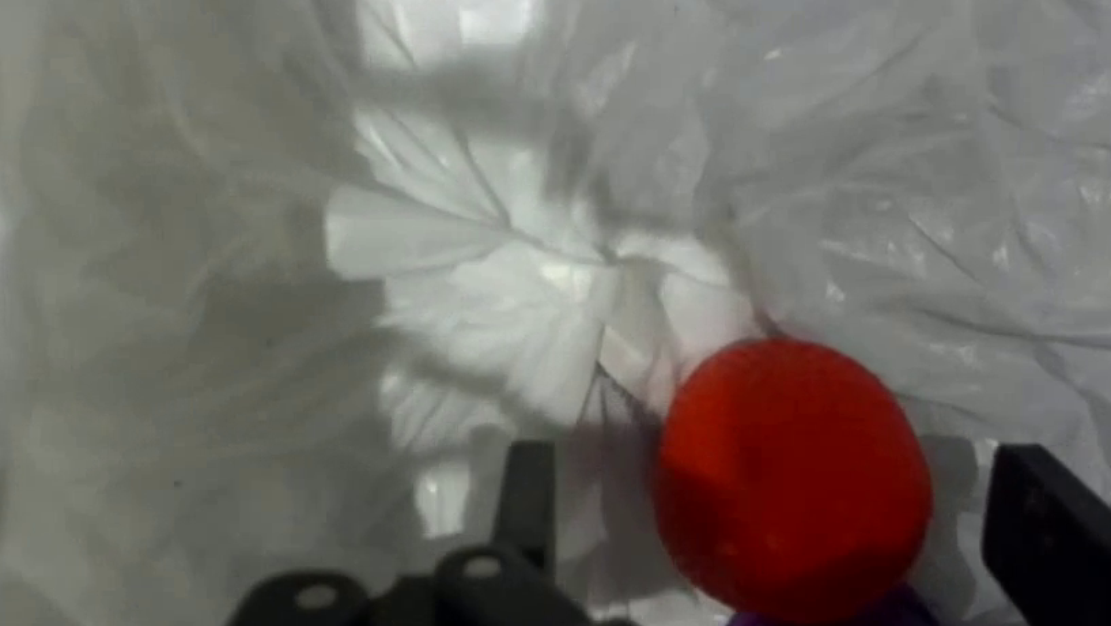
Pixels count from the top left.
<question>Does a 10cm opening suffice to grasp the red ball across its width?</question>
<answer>yes</answer>
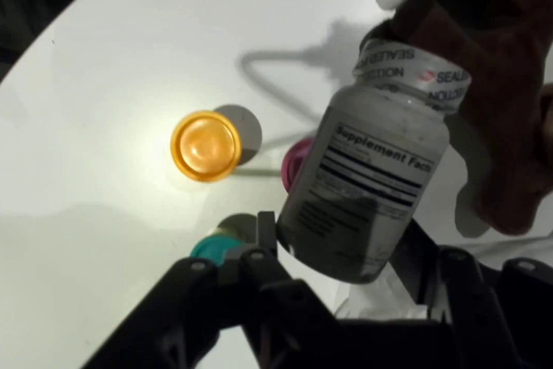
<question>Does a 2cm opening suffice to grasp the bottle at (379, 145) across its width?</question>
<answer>no</answer>
